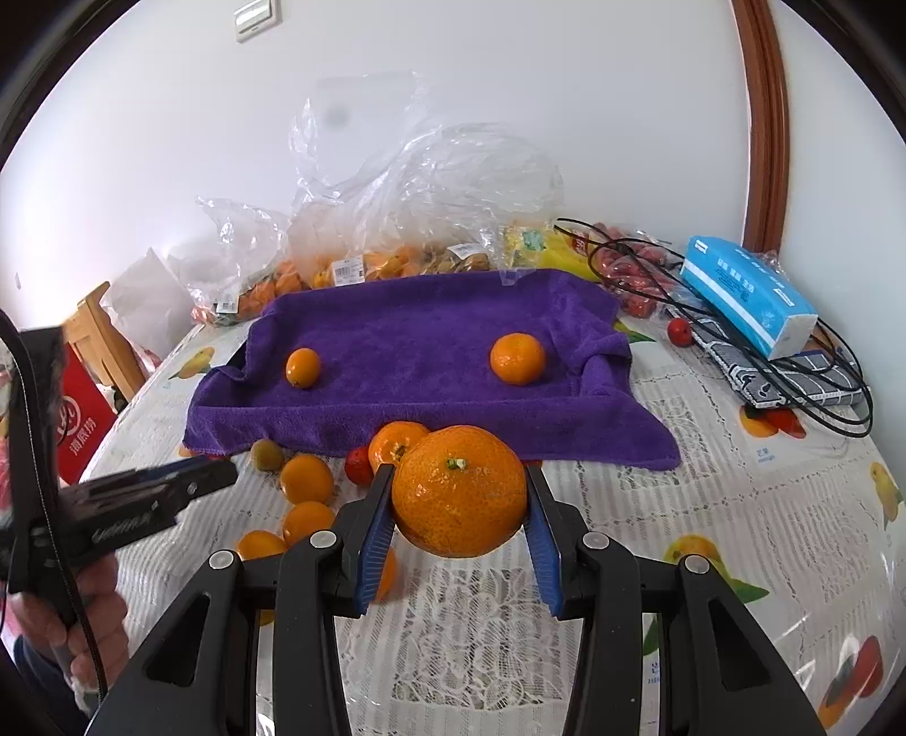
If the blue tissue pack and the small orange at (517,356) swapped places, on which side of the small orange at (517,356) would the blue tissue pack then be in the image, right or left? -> Left
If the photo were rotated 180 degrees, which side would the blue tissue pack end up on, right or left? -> Left
